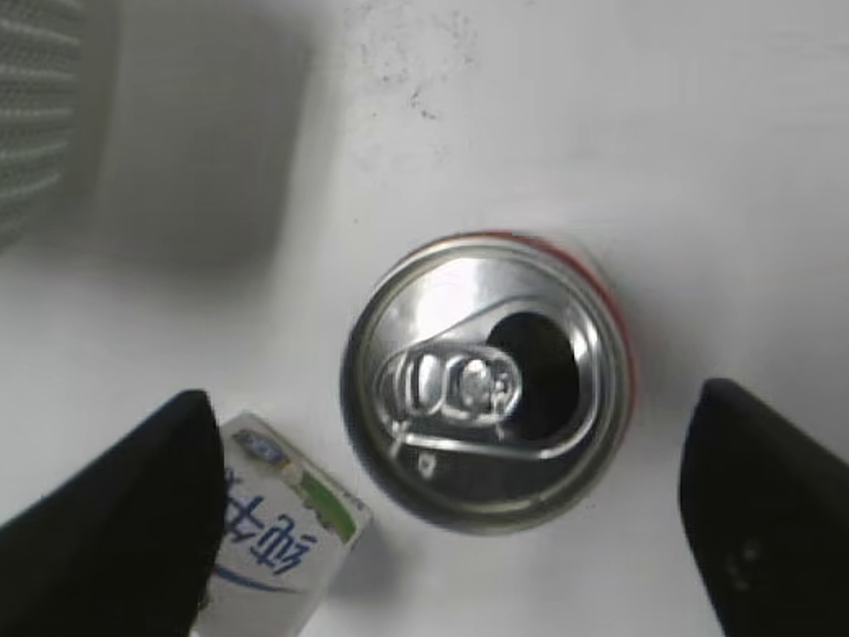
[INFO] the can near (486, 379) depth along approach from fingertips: 2 centimeters
